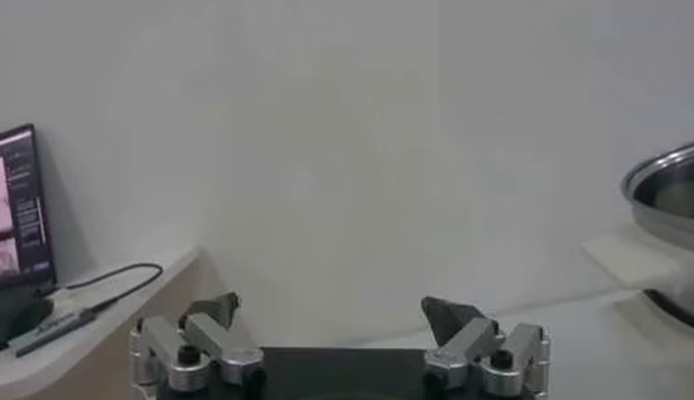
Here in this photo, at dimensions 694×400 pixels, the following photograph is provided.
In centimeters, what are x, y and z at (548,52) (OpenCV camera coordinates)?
(25.5, -18.7, 61.9)

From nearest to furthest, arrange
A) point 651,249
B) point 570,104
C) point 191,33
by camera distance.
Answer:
point 651,249, point 570,104, point 191,33

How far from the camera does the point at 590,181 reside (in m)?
0.636

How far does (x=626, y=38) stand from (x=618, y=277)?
406 millimetres

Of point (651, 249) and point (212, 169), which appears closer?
point (651, 249)

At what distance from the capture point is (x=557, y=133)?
2.078 feet

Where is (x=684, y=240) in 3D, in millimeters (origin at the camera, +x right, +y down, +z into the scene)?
(211, 25, 314)

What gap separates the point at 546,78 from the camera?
62.4cm

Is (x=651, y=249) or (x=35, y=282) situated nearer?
(x=651, y=249)

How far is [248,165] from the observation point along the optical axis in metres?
0.701

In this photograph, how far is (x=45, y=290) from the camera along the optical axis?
2.156 ft

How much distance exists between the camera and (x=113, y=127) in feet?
2.377

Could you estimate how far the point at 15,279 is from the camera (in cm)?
71.3

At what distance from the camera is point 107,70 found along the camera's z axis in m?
0.712

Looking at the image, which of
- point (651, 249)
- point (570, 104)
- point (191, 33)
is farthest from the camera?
point (191, 33)

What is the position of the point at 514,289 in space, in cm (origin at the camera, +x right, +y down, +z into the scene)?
(22.7, 12.2, 66.9)

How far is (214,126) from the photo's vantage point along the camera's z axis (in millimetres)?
700

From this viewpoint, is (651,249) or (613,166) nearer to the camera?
(651,249)

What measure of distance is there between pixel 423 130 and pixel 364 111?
0.085 m

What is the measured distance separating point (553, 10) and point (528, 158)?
18.6 cm

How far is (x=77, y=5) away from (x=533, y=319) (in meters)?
0.808

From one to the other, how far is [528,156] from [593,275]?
177mm

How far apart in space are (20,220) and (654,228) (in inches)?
32.63
